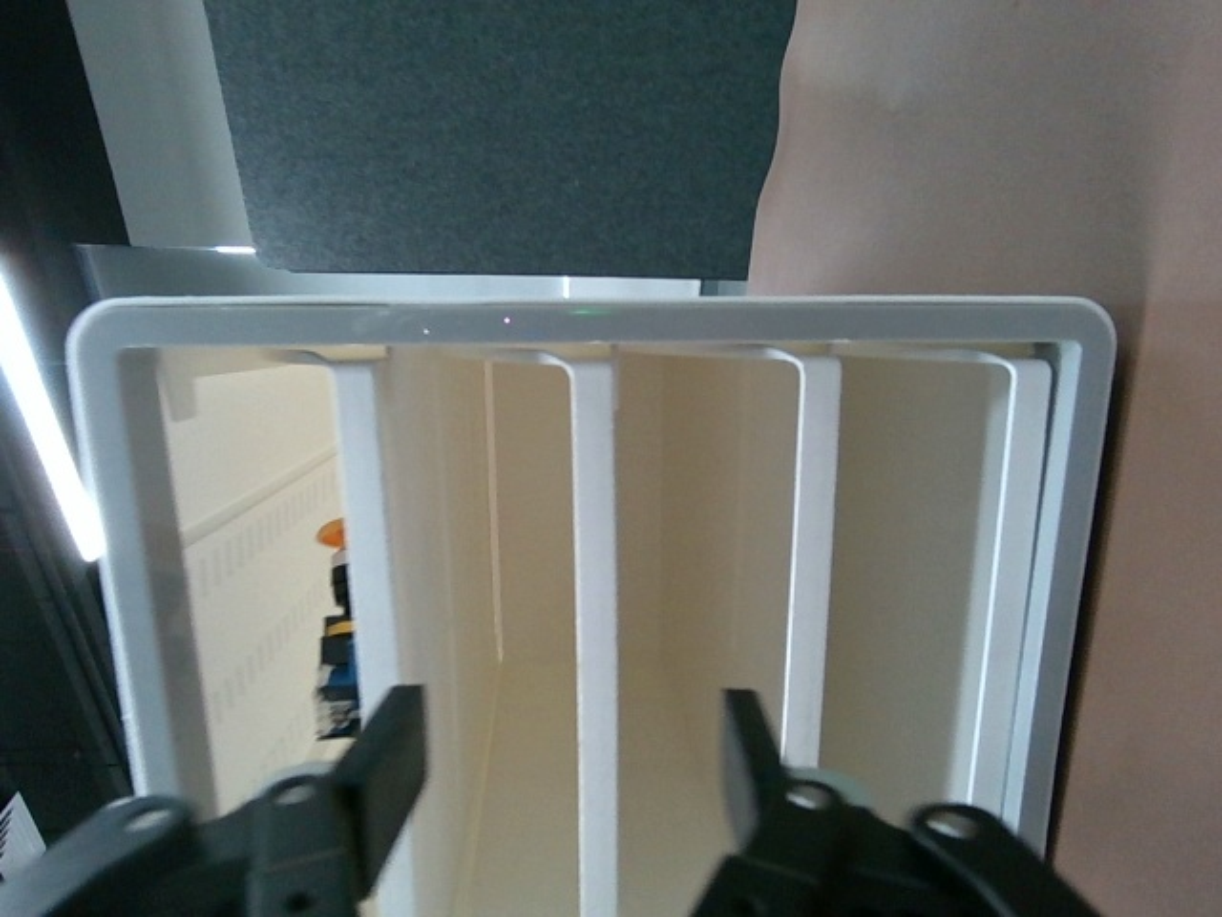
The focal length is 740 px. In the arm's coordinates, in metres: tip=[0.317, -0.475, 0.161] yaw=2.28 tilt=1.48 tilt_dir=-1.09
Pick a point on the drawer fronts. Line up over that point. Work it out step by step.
Drawer fronts: at (594, 554)
Spot straight below the gripper: right of the picture
Error right in the picture: about -0.049 m
Error up in the picture: about 0.043 m
Picture right, in the arm's axes = (cos(yaw), sin(yaw)) = (cos(2.28), sin(2.28)) = (-0.651, 0.759)
Picture up, in the arm's axes = (-sin(yaw), cos(yaw)) = (-0.759, -0.651)
Move = error right * picture right + error up * picture up = -0.049 * (-0.651, 0.759) + 0.043 * (-0.759, -0.651) = (-0.001, -0.065) m
New position = tip + move = (0.317, -0.475) + (-0.001, -0.065) = (0.316, -0.540) m
Length of the move = sqrt((-0.001)^2 + (-0.065)^2) = 0.065 m
Lined up before the move (within 0.02 m)? 0.065 >= 0.02, so no
